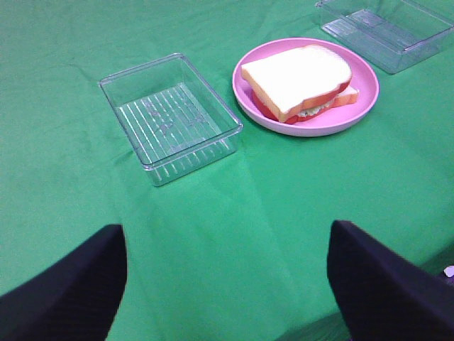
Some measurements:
- Would you need to subtract from the plate near (x=339, y=118)'s x-coordinate to reach the centre's x?
= yes
- To remove the plate near (x=339, y=118) from the shot by discarding one half, left or right, which half goes?
= right
